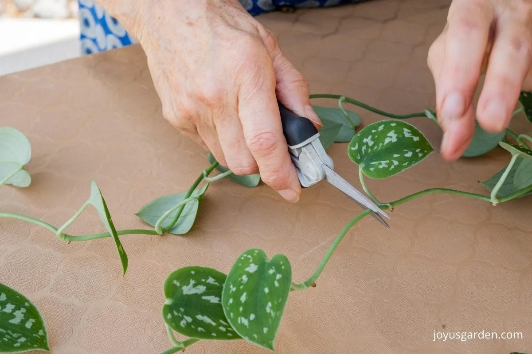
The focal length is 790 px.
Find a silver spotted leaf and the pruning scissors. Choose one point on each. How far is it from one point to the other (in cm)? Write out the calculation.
Silver spotted leaf: pixel (107, 221), depth ≈ 46.8 cm
Pruning scissors: pixel (317, 160), depth ≈ 49.2 cm
Offset in the image plane ≈ 13.1 cm
Depth offset = 49.2 − 46.8 = 2.4 cm
Distance = √(offset in the image plane² + depth offset²) = √(13.1² + 2.4²) = 13.3 cm
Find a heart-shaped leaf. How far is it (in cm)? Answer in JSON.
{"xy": [257, 296], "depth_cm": 42.9}
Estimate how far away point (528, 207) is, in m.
0.553
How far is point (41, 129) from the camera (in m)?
0.618
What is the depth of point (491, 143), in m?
0.576
